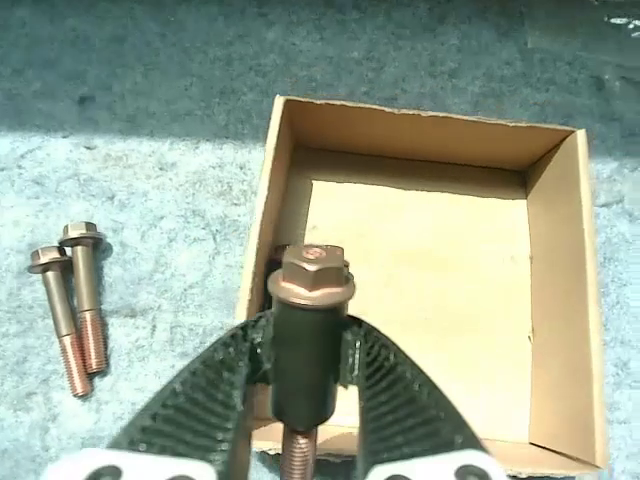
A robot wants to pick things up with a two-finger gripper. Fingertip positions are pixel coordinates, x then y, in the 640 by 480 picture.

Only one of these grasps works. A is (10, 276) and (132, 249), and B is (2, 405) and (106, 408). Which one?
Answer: A

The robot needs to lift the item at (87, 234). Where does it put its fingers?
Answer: [[18, 301], [124, 281]]

